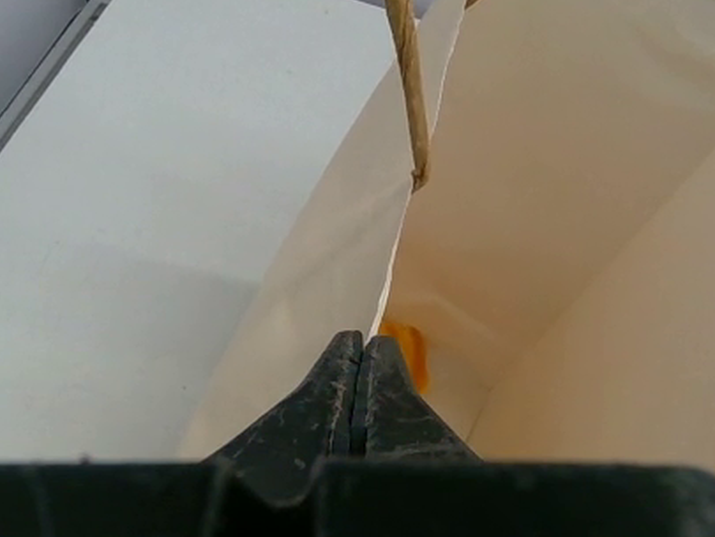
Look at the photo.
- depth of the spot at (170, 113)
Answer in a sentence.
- From the viewpoint of this photo, the spot at (170, 113) is 22.5 inches away.
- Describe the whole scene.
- A dark two-fingered gripper is closed at the rim of an open, pale bag with a tan handle. Something orange can be partly seen inside the bag. A plain whitish surface fills the left side of the view.
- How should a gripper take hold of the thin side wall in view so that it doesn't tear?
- Pinch it gently and avoid sudden pulls
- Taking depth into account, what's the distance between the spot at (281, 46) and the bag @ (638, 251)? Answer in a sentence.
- Measured point to point, the spot at (281, 46) and the bag @ (638, 251) are 16.8 inches apart.
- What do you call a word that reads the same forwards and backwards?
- A palindrome
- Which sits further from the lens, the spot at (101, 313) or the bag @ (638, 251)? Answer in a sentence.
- Ranking the bag @ (638, 251) and the spot at (101, 313) by depth, the farther comes out as the spot at (101, 313).
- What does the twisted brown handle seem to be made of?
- Twisted paper cord
